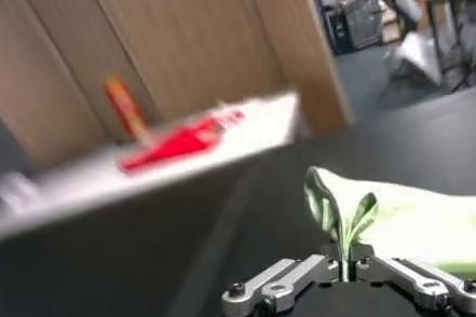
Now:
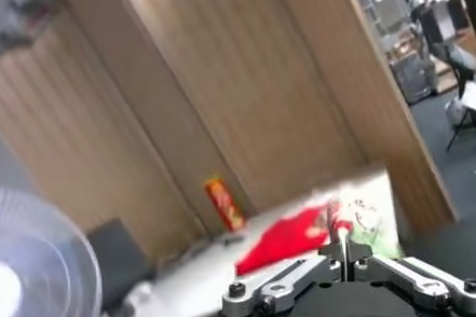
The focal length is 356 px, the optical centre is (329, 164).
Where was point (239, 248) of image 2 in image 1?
[134, 149]
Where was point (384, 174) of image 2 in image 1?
[293, 95]
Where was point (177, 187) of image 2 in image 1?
[78, 87]
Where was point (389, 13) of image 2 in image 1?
out of view
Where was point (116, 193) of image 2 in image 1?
out of view
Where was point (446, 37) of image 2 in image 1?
out of view
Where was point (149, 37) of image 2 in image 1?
out of view
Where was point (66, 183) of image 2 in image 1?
out of view
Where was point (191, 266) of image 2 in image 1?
[80, 165]
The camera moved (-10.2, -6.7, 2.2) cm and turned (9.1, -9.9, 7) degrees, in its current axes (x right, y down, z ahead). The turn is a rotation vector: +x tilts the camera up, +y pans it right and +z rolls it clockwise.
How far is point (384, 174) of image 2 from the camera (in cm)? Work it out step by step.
Match in image 1: (293, 95)
Lens distortion: small
Corrected for the turn = (293, 95) rotated by (-9.1, 9.9, -7) degrees = (350, 154)
Parallax in x = 350 - 384 = -34 px
Pixels from centre = 350 - 329 = 21 px
Depth = (focal length * move right - pixels from centre * move ahead) / parallax = (356 * (-10.2) - 21 * 2.2) / (-34) = (-3631.2 - 46.2) / (-34) = -3677.4 / (-34) = 108.2 cm
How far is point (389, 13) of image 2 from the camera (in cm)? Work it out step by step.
Match in image 1: out of view, so can't triangulate
Estimated depth ≈ 752.1 cm
